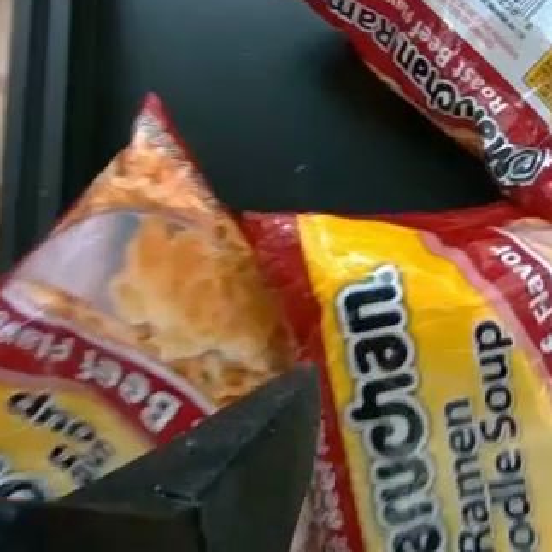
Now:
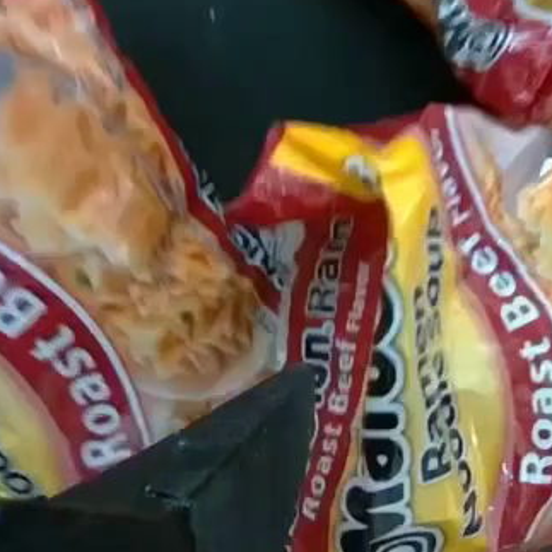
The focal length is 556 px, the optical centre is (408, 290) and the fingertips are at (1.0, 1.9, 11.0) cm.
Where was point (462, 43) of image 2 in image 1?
[506, 169]
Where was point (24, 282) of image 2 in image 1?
[161, 386]
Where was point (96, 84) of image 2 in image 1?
[199, 217]
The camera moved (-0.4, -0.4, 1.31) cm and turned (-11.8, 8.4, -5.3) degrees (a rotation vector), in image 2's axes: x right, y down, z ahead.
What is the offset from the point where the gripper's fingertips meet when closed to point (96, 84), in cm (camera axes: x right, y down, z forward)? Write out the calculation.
Match in image 1: (199, 217)
Lens distortion: too large to triangulate
Depth ≈ 11.5 cm
Right of the camera = (x - centre x) * depth / focal length = (96 - 408) * 11.5 / 556 = -6.5 cm
Down from the camera = (y - centre y) * depth / focal length = (84 - 290) * 11.5 / 556 = -4.3 cm
Offset = (right, down, depth) - fingertips = (-6.5, -4.3, 11.5) - (1.0, 1.9, 11.0) = (-7.5, -6.2, 0.5) cm
Between the fingers? no
